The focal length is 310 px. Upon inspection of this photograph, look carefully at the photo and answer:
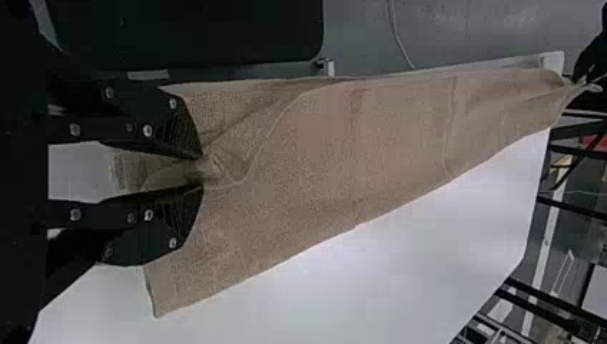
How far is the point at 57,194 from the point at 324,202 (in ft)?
0.703

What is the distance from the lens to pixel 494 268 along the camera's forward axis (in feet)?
2.555

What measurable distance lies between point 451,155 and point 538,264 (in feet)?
18.988

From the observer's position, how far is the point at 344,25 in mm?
1299

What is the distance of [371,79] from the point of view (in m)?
0.329

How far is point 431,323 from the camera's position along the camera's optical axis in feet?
1.959

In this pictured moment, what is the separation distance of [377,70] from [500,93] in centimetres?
103.1

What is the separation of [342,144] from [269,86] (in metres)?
0.096

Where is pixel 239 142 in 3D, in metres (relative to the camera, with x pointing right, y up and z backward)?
(-0.054, 0.022, -0.246)

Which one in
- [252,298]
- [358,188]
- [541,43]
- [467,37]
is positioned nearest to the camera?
[252,298]

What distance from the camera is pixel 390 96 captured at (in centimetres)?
35.0

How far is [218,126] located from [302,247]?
142 millimetres

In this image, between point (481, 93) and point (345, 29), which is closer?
point (481, 93)

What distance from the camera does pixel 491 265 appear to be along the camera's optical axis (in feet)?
2.482

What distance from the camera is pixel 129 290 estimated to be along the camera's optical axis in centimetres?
22.8

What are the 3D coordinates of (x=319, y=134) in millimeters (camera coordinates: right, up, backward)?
(11, 35, -296)

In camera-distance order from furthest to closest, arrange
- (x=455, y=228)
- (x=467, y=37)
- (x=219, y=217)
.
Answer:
(x=467, y=37) → (x=455, y=228) → (x=219, y=217)

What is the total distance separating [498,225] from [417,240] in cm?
36.4

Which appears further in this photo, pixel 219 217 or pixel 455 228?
pixel 455 228

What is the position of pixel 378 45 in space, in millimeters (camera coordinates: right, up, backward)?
(330, 589, -1452)

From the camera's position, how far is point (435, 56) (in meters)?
1.756

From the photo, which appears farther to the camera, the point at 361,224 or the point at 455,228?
the point at 455,228

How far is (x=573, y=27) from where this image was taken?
9.831 feet
